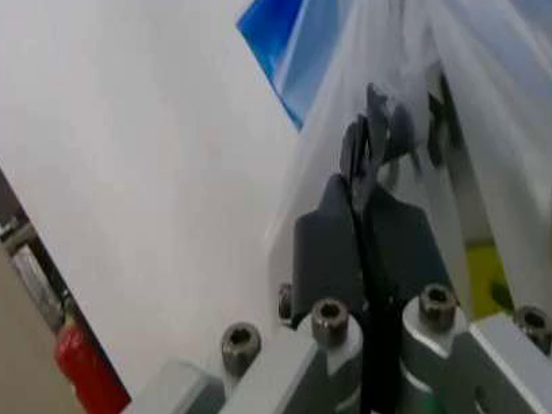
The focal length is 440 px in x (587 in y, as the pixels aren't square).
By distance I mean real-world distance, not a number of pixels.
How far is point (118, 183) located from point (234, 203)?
202 mm

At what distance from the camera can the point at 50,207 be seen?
743mm

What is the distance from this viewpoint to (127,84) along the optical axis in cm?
51.6

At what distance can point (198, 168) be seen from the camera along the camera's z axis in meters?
0.50

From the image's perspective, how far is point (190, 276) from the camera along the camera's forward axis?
593 millimetres

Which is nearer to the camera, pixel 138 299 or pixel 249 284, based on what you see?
pixel 249 284

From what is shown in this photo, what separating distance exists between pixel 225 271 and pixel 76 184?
0.907 ft

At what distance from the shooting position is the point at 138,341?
0.75m

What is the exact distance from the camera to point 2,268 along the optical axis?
6.020 ft

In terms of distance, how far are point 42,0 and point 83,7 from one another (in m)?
0.08

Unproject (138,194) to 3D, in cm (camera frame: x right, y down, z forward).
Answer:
(-17.9, -1.3, 58.7)

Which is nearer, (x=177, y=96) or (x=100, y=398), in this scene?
(x=177, y=96)

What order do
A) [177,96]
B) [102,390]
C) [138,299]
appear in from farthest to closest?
[102,390], [138,299], [177,96]

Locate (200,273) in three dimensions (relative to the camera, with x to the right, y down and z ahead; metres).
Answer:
(-0.096, 0.064, 0.577)

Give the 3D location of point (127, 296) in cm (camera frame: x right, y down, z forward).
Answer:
(-23.2, 10.6, 71.0)

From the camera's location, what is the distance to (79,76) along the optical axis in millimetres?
563

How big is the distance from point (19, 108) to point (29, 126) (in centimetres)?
2.3

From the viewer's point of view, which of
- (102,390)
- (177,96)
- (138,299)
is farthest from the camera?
(102,390)

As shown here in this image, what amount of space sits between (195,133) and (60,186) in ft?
1.08

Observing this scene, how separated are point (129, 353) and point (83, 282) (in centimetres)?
12.2

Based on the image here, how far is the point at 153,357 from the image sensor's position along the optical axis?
0.74m

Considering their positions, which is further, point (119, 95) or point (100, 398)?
point (100, 398)

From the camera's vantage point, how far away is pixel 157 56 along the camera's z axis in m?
0.47
